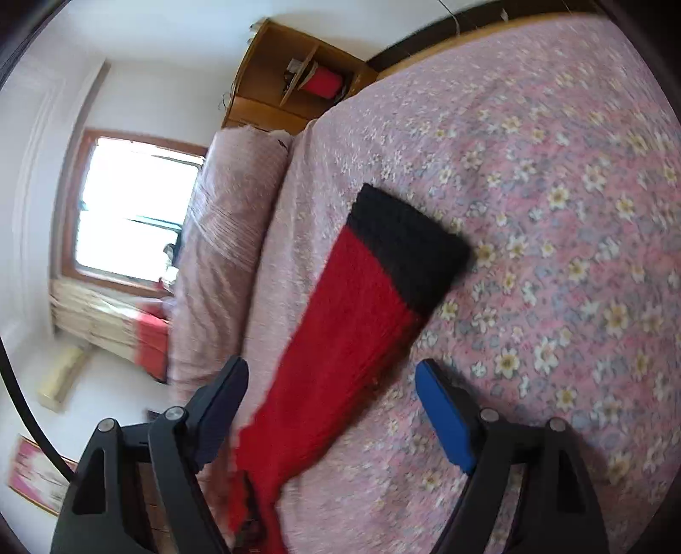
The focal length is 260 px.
- Estimate depth: the surface at [478, 476].
A) 0.8 centimetres
B) 2.6 centimetres
C) 4.7 centimetres
D) 1.5 centimetres
- C
- please estimate depth for the surface at [486, 305]
A) 11.0 centimetres
B) 6.8 centimetres
C) 17.6 centimetres
- A
- Tell which is farther away: the surface at [189, 191] or the surface at [319, 140].
A) the surface at [189, 191]
B) the surface at [319, 140]
- A
- Along the optical axis, what's the offset from the surface at [530, 379] to the surface at [427, 192]?
A) 3.9 centimetres
B) 7.3 centimetres
- B
- Estimate the camera's range to the surface at [211, 137].
A) 55.4 centimetres
B) 103.9 centimetres
C) 194.6 centimetres
- C
- Let me check the distance from the surface at [478, 476] to the surface at [530, 379].
A) 3.9 centimetres
B) 5.9 centimetres
- B
